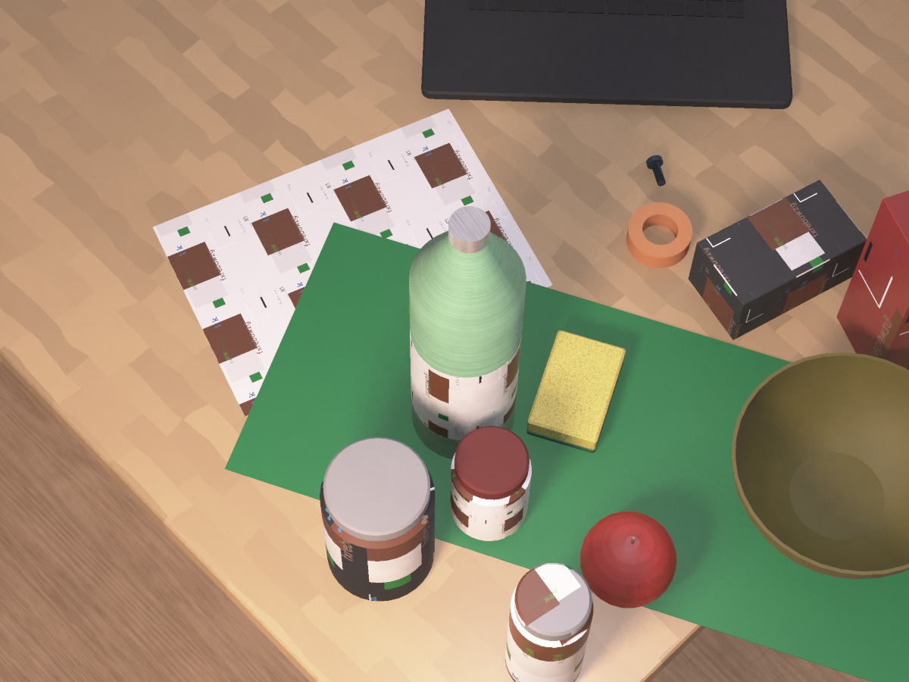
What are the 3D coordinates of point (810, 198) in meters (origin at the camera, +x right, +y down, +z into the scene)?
(0.310, -0.124, 1.666)

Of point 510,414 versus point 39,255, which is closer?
point 510,414

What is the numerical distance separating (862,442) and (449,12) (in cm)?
56.8

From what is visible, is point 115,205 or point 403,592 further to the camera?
point 115,205

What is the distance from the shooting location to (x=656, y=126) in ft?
5.83

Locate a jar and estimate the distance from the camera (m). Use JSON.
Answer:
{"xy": [379, 518], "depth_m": 1.438}

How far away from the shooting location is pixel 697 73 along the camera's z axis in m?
1.79

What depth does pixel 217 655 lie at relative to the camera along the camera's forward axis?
2.26m

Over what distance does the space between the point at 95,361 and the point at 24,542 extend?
0.74m

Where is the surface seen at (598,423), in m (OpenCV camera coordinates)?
(0.121, 0.069, 1.606)

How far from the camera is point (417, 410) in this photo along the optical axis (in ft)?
5.20

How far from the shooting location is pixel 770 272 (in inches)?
64.22

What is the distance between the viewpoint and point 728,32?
5.953ft

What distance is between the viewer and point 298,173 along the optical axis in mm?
1748

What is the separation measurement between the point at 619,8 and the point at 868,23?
0.791ft

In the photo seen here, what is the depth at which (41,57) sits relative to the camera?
180.7cm

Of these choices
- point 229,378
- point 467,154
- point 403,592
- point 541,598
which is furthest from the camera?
point 467,154
